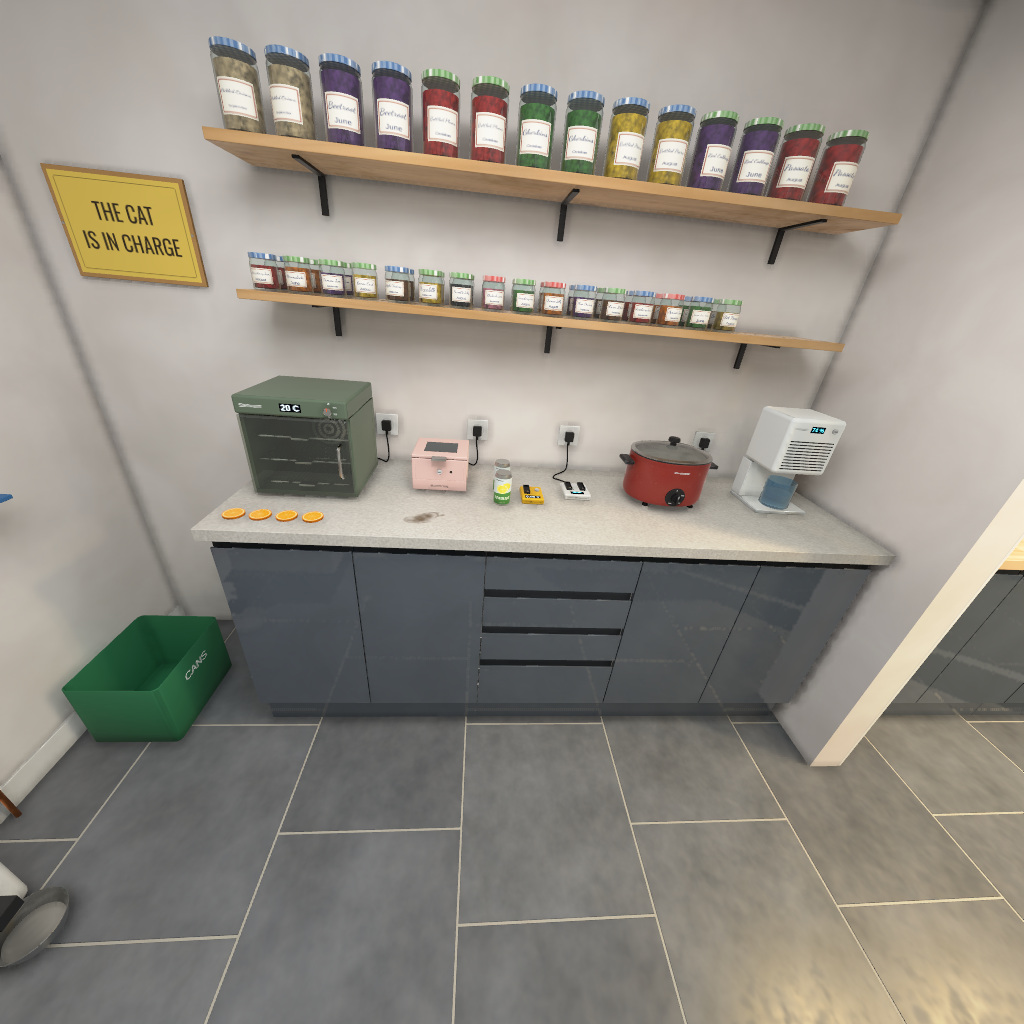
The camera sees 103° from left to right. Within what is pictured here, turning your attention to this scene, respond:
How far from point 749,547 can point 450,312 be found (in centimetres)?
118.1

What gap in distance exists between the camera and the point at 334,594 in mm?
1271

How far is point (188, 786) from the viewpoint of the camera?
136.2 cm

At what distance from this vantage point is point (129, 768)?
1.396m

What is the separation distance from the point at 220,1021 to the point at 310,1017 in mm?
203

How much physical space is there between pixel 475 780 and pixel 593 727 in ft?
1.721

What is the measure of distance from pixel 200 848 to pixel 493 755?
0.933m

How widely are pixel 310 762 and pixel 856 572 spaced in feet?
6.634

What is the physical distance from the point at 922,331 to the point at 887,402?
0.722 feet

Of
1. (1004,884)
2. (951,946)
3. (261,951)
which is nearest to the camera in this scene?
(261,951)

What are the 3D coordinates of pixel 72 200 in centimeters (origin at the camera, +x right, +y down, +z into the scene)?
(-132.1, -93.7, 121.2)

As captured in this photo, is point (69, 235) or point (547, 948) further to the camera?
point (69, 235)

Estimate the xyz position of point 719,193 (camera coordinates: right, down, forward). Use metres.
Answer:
(0.574, -0.881, 1.115)

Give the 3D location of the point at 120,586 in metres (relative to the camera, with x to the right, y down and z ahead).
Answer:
(-1.580, 0.301, 1.627)

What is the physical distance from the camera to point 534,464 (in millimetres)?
1724

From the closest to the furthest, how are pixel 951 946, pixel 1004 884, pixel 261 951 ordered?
1. pixel 261 951
2. pixel 951 946
3. pixel 1004 884

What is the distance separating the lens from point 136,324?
1387 millimetres

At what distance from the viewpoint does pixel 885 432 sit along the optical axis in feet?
4.479

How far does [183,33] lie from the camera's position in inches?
42.27

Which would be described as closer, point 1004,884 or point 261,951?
point 261,951

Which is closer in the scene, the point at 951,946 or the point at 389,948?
the point at 389,948

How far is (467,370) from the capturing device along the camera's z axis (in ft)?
5.002

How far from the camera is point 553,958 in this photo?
107.8 centimetres
